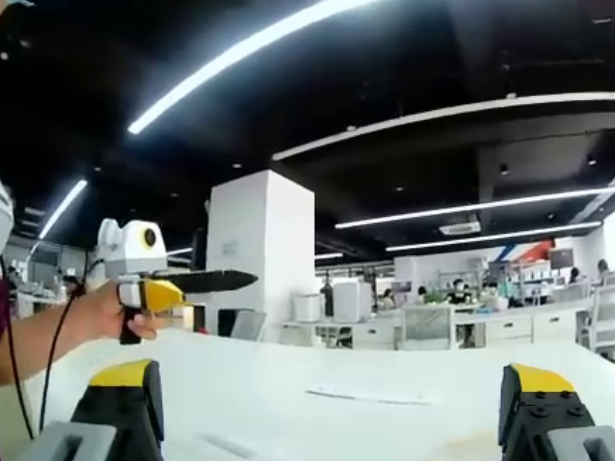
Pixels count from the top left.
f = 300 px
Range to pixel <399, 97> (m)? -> About 2.67 m.
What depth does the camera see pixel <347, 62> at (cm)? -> 232 cm from the camera.
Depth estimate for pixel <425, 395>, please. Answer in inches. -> 21 in, roughly.
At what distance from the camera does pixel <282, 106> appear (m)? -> The depth is 2.90 m.
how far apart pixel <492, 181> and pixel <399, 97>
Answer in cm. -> roughly 231 cm
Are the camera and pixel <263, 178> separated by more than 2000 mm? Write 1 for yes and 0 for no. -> 1
